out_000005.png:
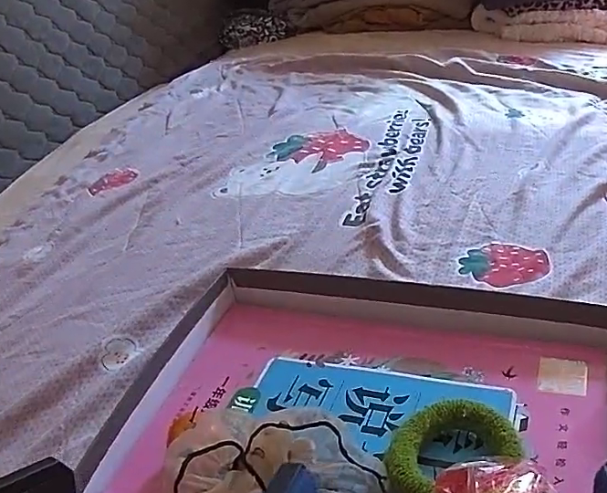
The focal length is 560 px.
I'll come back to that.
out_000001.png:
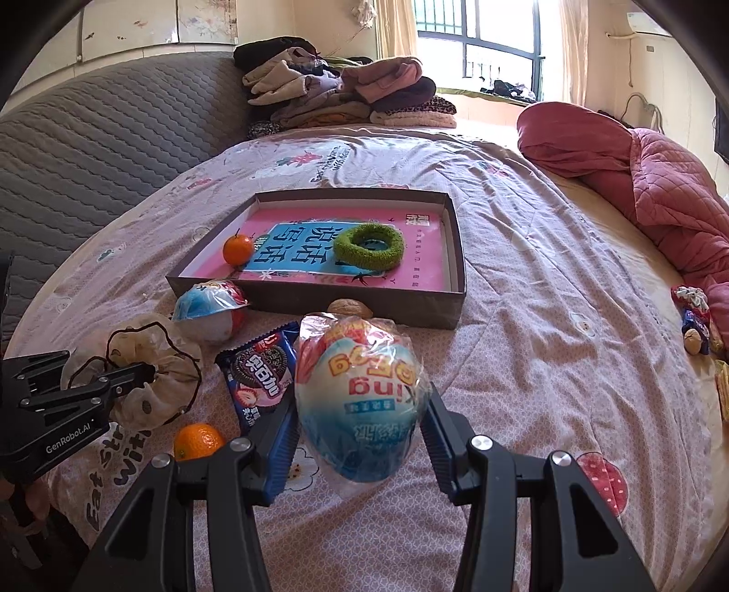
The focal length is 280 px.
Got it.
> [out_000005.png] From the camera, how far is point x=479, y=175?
It's 54.7 centimetres away.
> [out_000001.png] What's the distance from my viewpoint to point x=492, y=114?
Roughly 194.4 centimetres from the viewpoint.
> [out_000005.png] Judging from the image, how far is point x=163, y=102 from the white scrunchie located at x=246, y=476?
Looks like 76.5 centimetres.
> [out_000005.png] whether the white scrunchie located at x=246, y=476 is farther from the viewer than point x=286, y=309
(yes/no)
No.
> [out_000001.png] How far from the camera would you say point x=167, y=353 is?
16.1 centimetres from the camera.
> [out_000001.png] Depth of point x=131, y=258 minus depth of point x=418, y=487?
It's 21.0 centimetres deeper.
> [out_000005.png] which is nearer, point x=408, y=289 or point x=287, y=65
Point x=408, y=289.
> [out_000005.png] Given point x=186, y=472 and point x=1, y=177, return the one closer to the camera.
Point x=186, y=472, I think.
